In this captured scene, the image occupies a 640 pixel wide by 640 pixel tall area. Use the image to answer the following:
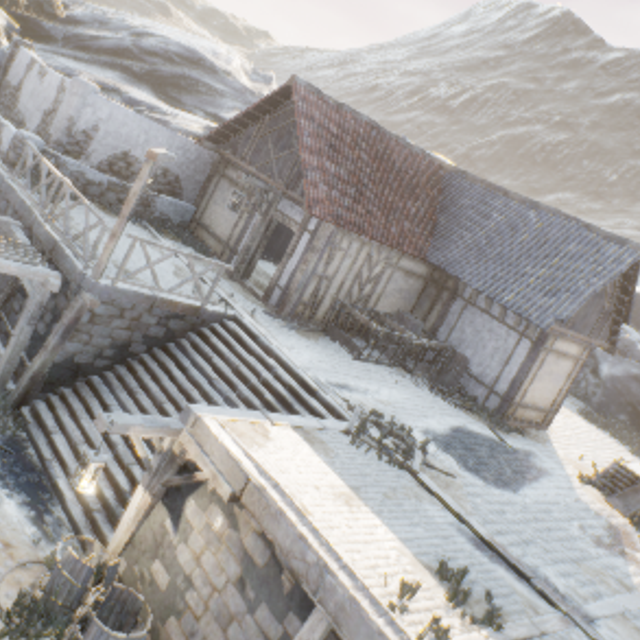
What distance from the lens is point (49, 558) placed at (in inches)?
452

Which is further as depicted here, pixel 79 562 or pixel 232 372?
pixel 232 372

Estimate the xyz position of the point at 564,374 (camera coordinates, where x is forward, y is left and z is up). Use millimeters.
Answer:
(21648, -7083, -1410)

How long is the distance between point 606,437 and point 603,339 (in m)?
5.62

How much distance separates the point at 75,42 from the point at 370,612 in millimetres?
31372

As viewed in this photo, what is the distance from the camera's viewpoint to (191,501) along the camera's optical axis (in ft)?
36.4

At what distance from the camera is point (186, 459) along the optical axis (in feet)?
36.8

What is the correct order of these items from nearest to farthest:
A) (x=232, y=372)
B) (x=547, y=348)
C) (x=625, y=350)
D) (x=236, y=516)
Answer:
(x=236, y=516)
(x=232, y=372)
(x=547, y=348)
(x=625, y=350)

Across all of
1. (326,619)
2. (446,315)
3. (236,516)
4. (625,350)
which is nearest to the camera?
(326,619)

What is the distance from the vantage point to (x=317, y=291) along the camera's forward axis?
19451 millimetres

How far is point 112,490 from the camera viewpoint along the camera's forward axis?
13.2 m

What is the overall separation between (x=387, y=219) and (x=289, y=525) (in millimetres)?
12477

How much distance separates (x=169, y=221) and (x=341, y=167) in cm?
621

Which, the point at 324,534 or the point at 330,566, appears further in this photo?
the point at 324,534

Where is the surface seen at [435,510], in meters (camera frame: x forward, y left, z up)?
(12.72, -1.90, -3.11)

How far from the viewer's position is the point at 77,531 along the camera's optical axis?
12489 millimetres

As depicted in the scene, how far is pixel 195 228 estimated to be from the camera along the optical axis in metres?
22.2

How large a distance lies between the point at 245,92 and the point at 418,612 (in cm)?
3136

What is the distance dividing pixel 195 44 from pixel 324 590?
1352 inches

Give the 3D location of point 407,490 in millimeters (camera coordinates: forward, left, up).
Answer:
(12859, -1452, -2829)

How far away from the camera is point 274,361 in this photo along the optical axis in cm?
1601

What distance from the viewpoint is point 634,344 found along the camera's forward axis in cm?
3170

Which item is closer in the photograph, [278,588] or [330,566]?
[330,566]
